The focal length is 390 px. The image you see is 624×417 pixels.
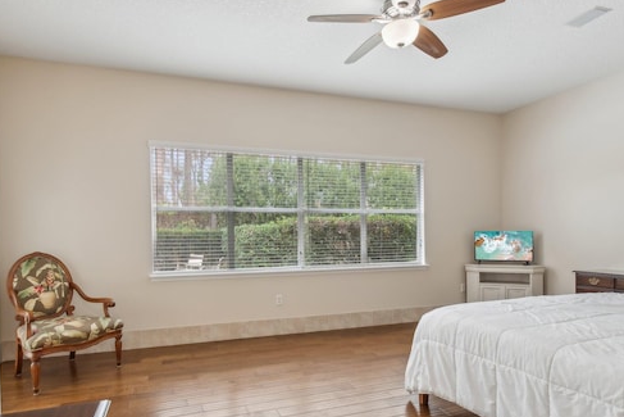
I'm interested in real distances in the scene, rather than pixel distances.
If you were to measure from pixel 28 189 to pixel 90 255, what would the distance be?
818 millimetres

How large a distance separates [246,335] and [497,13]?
374cm

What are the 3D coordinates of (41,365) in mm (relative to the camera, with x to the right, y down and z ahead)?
(-2441, 1412, 3328)

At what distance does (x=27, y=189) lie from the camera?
3.53 m

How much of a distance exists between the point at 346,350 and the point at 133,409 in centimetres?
198

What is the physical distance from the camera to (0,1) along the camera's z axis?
271cm

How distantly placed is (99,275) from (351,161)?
3088mm

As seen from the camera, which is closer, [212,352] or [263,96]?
[212,352]

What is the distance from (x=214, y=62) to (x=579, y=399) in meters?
3.71

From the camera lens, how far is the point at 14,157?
11.5 ft

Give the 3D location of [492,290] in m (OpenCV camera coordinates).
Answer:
(2.26, 1.04, 4.86)

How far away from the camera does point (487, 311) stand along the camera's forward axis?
2.46 m

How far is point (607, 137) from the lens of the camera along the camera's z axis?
4.28 m

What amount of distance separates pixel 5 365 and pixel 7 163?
1.82 m

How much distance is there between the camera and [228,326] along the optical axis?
4118 millimetres

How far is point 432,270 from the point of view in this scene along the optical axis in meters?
5.13

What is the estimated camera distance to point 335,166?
188 inches

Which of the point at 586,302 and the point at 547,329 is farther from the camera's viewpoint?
the point at 586,302

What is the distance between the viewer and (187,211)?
406 centimetres

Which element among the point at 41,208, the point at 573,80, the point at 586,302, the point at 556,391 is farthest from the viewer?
the point at 573,80

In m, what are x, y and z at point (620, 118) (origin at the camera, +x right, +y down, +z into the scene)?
(3.20, -0.92, 4.17)

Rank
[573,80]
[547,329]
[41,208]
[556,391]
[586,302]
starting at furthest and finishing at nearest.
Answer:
[573,80]
[41,208]
[586,302]
[547,329]
[556,391]

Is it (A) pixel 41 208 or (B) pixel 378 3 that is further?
(A) pixel 41 208
